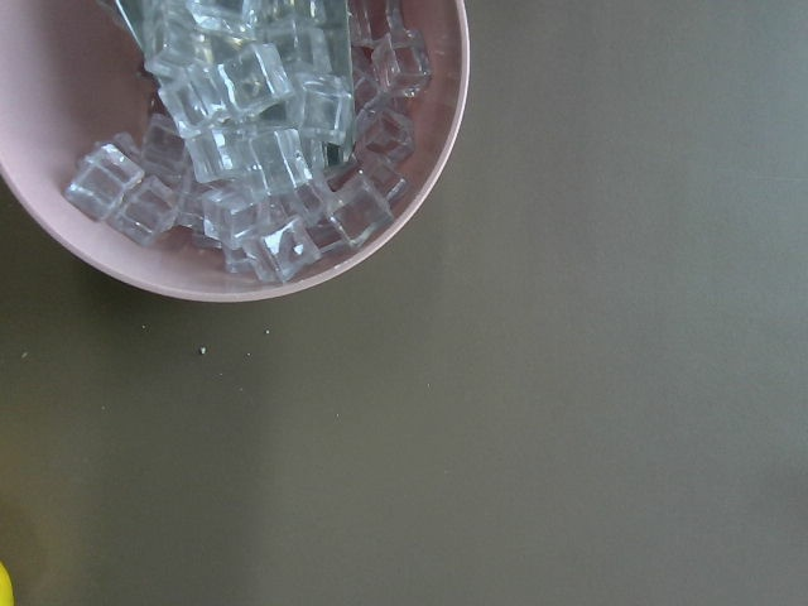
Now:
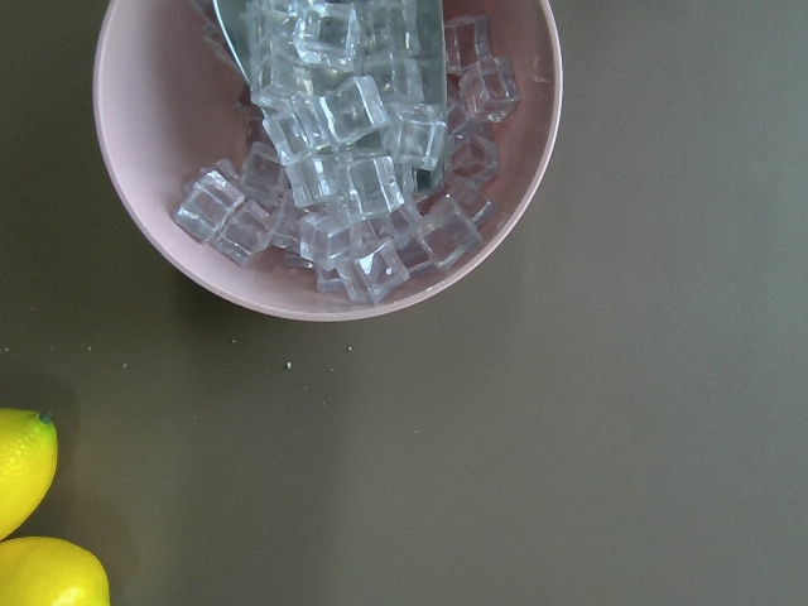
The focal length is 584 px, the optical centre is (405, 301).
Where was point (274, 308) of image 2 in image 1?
[174, 289]
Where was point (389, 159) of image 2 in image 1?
[294, 132]
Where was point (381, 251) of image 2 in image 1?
[290, 229]
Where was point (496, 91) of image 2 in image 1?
[409, 65]
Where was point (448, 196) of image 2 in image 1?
[361, 172]
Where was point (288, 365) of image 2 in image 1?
[202, 350]
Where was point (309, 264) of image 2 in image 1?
[218, 244]
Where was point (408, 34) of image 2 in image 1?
[313, 2]
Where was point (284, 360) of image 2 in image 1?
[197, 346]
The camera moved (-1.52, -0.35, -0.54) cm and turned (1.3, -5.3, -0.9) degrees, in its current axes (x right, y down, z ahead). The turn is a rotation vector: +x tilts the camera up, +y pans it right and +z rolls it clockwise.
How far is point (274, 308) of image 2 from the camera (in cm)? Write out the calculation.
Match in image 1: (174, 289)
Lens distortion: small
With the camera's turn undone = (174, 289) rotated by (-1.3, 5.3, 0.9) degrees = (235, 299)
Parallax in x = 235 - 274 = -39 px
Pixels from centre = 235 - 405 = -170 px
Depth = (focal length × move right - pixels from centre × move ahead) / parallax = (584 × (-1.52) - (-170) × (-0.54)) / (-39) = (-887.68 - 91.8) / (-39) = -979.48 / (-39) = 25.1 cm
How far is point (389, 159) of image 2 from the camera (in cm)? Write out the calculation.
Match in image 1: (294, 132)
Lens distortion: small
With the camera's turn undone = (294, 132) rotated by (-1.3, 5.3, 0.9) degrees = (352, 147)
Parallax in x = 352 - 389 = -37 px
Pixels from centre = 352 - 405 = -53 px
Depth = (focal length × move right - pixels from centre × move ahead) / parallax = (584 × (-1.52) - (-53) × (-0.54)) / (-37) = (-887.68 - 28.62) / (-37) = -916.3 / (-37) = 24.8 cm
